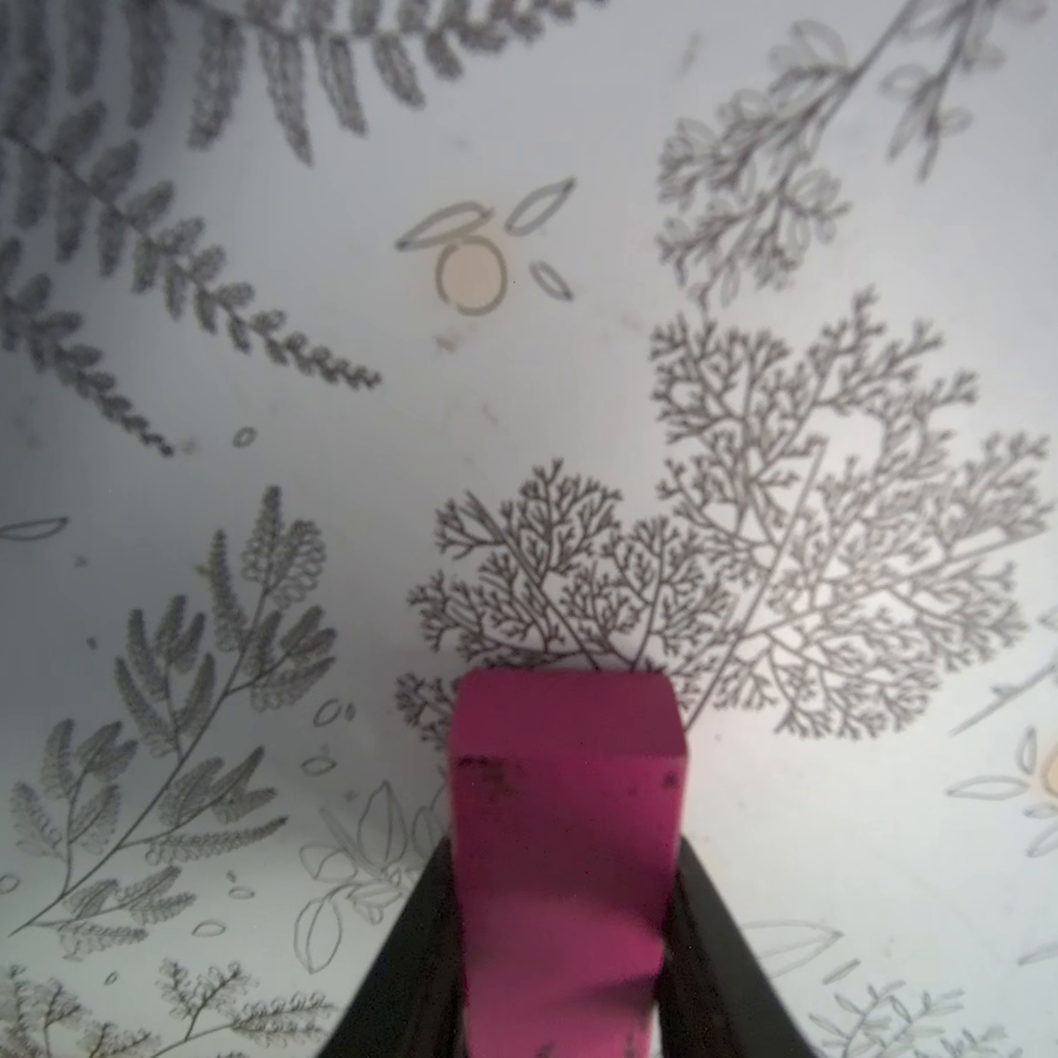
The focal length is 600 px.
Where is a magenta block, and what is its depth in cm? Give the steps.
Location: (567, 761)
Edges: (453, 863), (677, 863)
Span in pixels = 677 - 453 = 224 px
Actual span ~ 2.9 cm
Distance = focal length * actual span / span in pixels = 600 * 2.9 / 224 = 7.8 cm
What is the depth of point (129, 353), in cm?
6.9
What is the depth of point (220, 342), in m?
0.07
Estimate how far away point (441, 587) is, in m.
0.08
